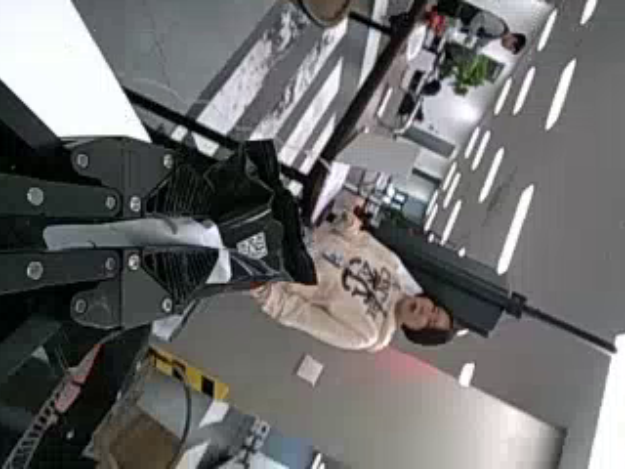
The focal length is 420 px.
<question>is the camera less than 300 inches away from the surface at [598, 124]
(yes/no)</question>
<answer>yes</answer>
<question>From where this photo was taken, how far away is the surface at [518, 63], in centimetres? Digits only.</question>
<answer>912.7</answer>
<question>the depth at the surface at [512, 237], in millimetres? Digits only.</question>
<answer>4787</answer>
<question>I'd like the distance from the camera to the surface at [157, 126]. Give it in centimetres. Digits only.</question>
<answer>214.4</answer>
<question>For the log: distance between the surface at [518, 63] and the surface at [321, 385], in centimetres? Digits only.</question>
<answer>941.3</answer>
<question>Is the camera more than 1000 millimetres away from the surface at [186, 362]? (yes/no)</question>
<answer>yes</answer>
